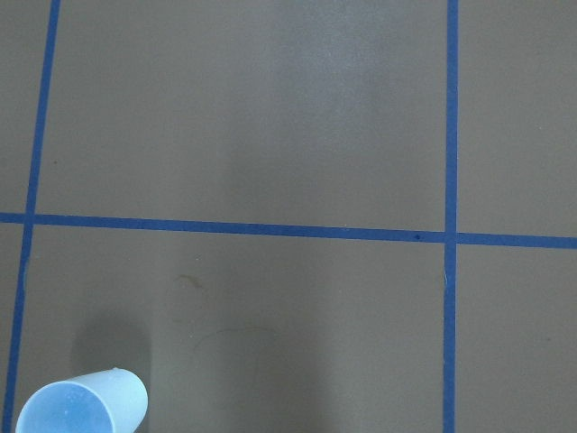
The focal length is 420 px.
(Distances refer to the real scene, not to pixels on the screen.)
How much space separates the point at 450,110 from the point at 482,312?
18.5 centimetres

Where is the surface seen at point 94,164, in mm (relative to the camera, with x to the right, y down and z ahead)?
(-191, -50, 408)

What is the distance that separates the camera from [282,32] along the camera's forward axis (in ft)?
1.333

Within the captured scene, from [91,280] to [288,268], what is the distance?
189 millimetres

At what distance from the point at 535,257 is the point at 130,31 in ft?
1.451

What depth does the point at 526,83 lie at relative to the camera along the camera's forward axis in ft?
1.257

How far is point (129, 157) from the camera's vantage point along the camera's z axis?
0.406 m

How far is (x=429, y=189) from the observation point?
380 mm

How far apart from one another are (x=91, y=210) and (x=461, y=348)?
1.200 feet

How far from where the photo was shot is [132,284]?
393 millimetres

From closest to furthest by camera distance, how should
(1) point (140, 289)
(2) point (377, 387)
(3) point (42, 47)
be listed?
(2) point (377, 387)
(1) point (140, 289)
(3) point (42, 47)

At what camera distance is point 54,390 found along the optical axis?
320 mm

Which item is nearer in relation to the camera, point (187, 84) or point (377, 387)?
point (377, 387)

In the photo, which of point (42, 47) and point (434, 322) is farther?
point (42, 47)

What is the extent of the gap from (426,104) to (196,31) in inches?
9.31

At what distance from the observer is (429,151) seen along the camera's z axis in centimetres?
38.4

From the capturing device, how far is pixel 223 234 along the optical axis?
391 millimetres

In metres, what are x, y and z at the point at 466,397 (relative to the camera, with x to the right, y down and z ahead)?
(0.154, 0.158, 0.360)

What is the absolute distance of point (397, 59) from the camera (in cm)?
39.5

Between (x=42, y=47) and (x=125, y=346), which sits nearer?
(x=125, y=346)

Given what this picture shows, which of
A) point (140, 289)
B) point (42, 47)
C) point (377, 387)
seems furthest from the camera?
point (42, 47)

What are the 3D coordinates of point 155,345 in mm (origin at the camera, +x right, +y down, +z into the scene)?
(-124, 121, 386)

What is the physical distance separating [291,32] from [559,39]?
250 mm
